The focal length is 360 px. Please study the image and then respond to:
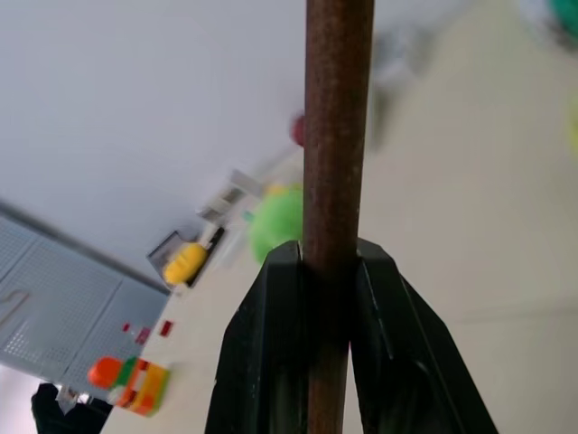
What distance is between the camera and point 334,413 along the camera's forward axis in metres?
0.090

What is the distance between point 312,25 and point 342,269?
4.8cm

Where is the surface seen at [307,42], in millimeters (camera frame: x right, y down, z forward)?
(4, -33, 67)

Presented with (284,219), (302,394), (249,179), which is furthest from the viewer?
(249,179)

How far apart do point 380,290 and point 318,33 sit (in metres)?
0.050

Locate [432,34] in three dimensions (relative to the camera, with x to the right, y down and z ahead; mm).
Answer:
(189, -232, 450)

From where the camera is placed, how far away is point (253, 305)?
0.232 ft

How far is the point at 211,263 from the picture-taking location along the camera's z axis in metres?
0.739

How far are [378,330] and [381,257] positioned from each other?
0.021 m

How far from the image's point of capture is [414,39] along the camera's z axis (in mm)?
448

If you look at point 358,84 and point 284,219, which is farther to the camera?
point 284,219

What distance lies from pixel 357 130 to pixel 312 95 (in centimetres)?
1.1

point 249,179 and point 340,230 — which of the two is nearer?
point 340,230

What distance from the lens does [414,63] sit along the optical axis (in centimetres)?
42.6

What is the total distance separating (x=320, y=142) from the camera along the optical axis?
0.069 m

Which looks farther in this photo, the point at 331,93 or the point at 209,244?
the point at 209,244

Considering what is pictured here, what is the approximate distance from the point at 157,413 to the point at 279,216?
0.350 m

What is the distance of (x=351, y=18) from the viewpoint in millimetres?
62

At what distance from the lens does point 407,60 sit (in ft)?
1.384

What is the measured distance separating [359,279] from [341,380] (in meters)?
0.029

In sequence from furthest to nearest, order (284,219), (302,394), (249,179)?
(249,179) > (284,219) > (302,394)

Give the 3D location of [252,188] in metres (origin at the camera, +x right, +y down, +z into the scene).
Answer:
(-0.063, -0.056, 0.704)

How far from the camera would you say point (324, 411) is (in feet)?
0.291
